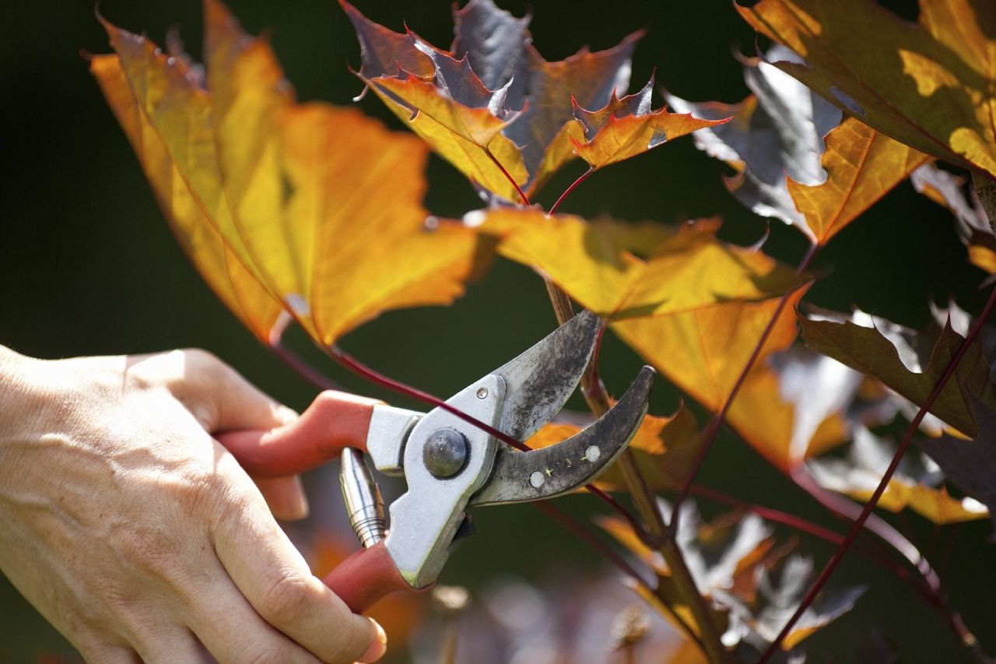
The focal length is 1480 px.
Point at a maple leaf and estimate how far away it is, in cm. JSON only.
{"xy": [682, 311], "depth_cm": 41.7}
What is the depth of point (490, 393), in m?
0.505
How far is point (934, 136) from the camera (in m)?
0.420
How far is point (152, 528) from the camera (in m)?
0.496
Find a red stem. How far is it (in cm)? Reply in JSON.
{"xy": [462, 415], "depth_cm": 45.2}
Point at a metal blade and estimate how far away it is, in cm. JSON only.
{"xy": [568, 454], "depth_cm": 47.5}
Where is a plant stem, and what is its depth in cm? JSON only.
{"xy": [647, 505], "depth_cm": 48.5}
